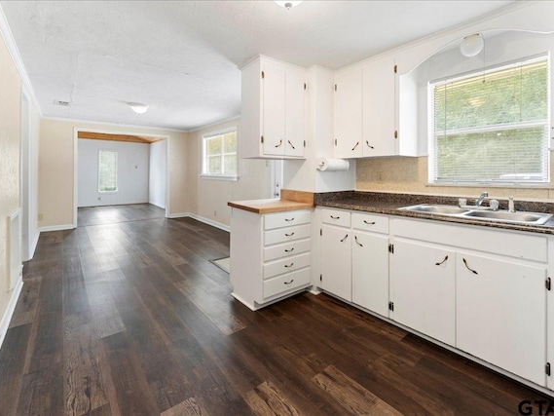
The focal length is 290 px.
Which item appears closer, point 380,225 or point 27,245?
point 380,225

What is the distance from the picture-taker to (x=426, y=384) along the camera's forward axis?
65.3 inches

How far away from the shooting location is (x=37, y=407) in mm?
1566

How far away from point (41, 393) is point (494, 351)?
104 inches

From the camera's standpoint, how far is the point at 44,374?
5.99 feet

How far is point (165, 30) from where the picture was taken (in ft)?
7.78

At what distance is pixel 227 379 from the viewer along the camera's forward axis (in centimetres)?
175

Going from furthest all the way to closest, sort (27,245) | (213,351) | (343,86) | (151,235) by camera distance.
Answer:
(151,235) → (27,245) → (343,86) → (213,351)

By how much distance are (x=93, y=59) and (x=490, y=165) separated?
12.7ft

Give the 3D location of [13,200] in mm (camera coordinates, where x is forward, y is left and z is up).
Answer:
(2735, 2384, 71)

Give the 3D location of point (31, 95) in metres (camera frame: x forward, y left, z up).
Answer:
(4.28, 3.47, 1.59)

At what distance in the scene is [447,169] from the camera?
8.47ft

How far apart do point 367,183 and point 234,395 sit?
2394 millimetres

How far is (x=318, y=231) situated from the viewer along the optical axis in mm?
2917

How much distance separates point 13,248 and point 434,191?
12.6ft

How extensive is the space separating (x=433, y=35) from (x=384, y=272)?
1.95 metres

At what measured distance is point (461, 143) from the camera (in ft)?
8.13

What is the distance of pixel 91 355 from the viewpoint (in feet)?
6.61

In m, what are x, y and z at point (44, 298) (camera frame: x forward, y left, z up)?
(2.90, 2.24, -0.88)

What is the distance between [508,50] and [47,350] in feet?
13.2

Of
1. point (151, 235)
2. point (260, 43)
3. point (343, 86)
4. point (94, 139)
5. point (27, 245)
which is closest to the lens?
point (260, 43)

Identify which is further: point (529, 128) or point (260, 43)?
point (260, 43)

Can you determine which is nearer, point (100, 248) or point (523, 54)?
point (523, 54)
